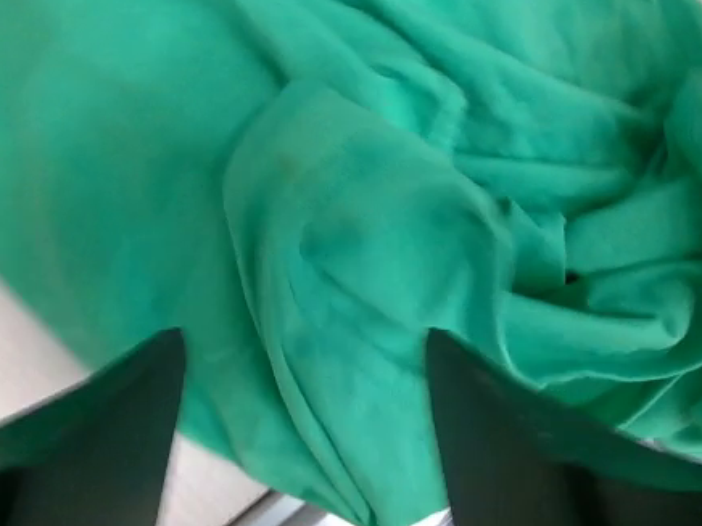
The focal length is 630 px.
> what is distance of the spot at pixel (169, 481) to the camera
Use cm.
23.3 cm
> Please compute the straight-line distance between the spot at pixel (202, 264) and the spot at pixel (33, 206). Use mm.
56 mm
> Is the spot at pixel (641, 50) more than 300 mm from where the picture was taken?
no
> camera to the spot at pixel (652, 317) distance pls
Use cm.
21.4 cm
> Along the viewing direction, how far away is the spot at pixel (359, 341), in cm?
20.9 cm
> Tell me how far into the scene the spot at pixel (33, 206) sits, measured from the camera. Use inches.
7.6 in
